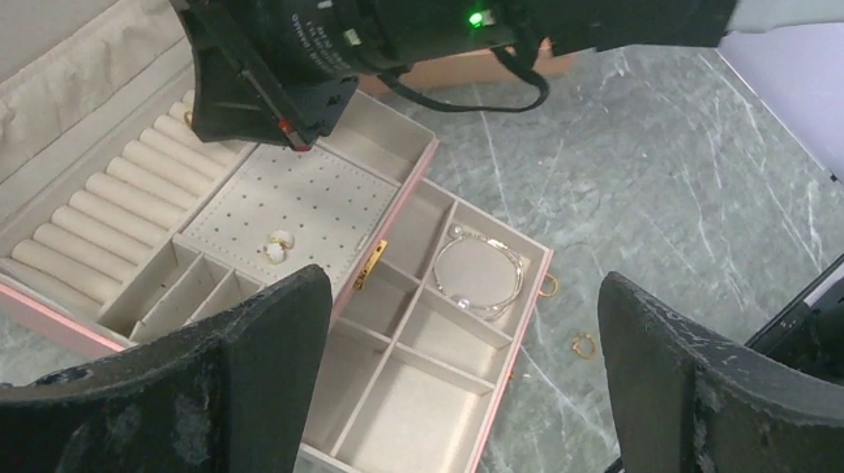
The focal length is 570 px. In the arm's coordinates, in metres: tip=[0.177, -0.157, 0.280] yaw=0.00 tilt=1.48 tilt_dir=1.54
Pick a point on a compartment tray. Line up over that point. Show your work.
Compartment tray: pixel (423, 400)
Where the gripper would land: (337, 450)
Gap right in the image ≈ 0.057 m
Gap up in the image ≈ 0.042 m
Image right, in the arm's axes = (cos(yaw), sin(yaw)) = (cos(0.00), sin(0.00)) = (1.000, 0.000)
Image up, in the arm's axes = (-sin(yaw), cos(yaw)) = (0.000, 1.000)
Move = gap right * image right + gap up * image up = 0.057 * (1.000, 0.000) + 0.042 * (0.000, 1.000) = (0.057, 0.042) m
Goal = tip + move = (0.177, -0.157) + (0.057, 0.042) = (0.234, -0.115) m
Distance to move = sqrt(0.057^2 + 0.042^2) = 0.071 m
Lined up before moving (within 0.02 m)? 0.071 >= 0.02, so no
